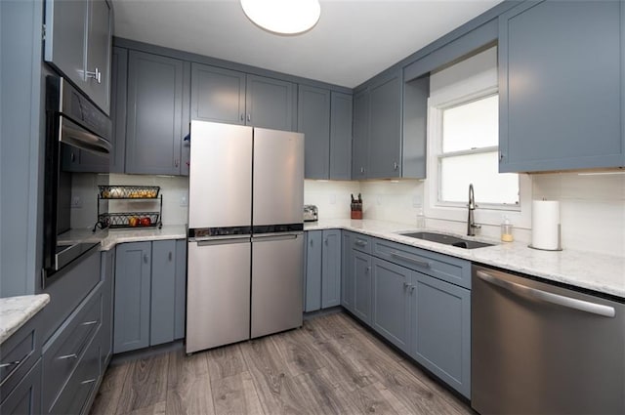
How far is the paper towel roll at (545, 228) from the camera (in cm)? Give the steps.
Endpoints: (545, 200), (545, 250)
True size ≈ 29.6 cm
Apparent size = 250 − 200 = 50 px
Focal length ≈ 270 px
Depth = focal length × true size / apparent size = 270 × 29.6 / 50 = 159.8 cm
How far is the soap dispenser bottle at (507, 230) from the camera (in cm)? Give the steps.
Endpoints: (506, 216), (506, 242)
True size ≈ 18.3 cm
Apparent size = 242 − 216 = 26 px
Depth = focal length × true size / apparent size = 270 × 18.3 / 26 = 190.0 cm
